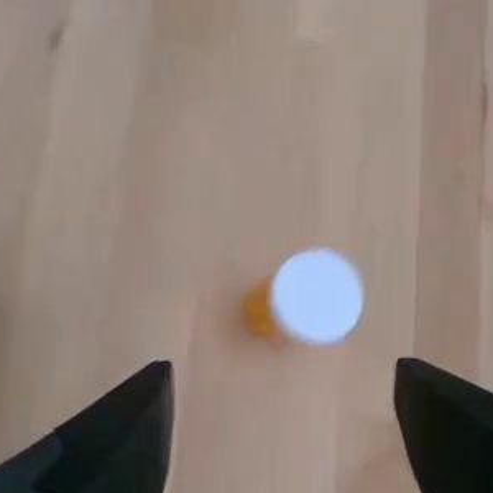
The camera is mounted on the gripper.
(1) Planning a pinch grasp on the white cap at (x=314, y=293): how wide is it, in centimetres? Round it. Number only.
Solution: 5
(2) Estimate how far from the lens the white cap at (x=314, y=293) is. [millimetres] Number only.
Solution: 259
